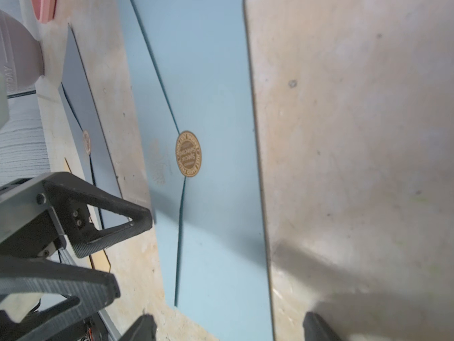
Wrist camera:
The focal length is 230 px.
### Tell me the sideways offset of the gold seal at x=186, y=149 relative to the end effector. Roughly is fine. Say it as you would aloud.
one inch left

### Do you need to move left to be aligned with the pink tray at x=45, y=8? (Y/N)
Y

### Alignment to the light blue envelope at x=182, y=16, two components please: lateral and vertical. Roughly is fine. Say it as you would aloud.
one inch left, then four inches up

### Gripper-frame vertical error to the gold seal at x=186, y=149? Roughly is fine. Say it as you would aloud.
two inches up

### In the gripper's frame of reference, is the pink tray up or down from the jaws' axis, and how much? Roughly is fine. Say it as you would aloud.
six inches up

